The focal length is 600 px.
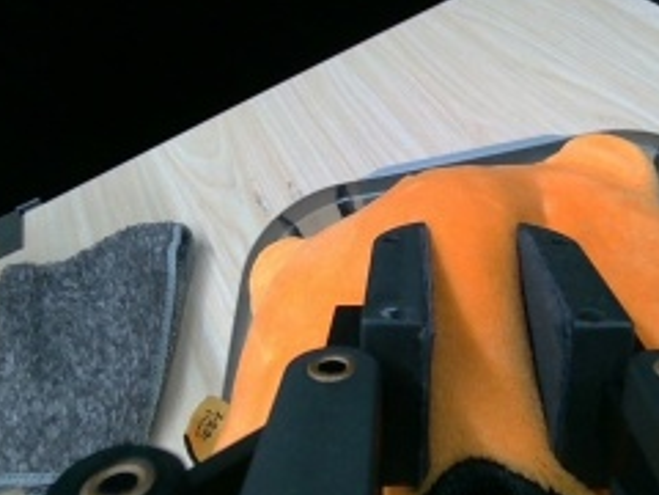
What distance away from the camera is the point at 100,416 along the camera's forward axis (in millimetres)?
317

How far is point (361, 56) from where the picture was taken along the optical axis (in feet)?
1.649

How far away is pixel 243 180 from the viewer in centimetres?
44.6

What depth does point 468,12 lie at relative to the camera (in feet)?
1.628

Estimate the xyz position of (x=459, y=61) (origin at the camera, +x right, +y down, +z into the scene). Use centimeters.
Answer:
(10.3, -14.7, 45.7)

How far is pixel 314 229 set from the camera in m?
0.221

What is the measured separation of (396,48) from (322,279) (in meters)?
0.426

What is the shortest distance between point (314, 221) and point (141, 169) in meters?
0.310

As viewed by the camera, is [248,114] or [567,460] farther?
[248,114]

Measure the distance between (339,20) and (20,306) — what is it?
73.6 cm

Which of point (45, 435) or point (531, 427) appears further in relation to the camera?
point (45, 435)

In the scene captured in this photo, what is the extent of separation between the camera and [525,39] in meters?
0.451

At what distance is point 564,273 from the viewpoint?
0.082 metres

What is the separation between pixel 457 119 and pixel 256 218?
0.515 ft

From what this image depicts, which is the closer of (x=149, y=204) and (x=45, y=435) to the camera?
(x=45, y=435)

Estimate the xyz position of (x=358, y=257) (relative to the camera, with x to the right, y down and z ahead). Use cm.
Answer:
(0.5, 0.2, 10.5)

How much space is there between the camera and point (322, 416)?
2.49 inches
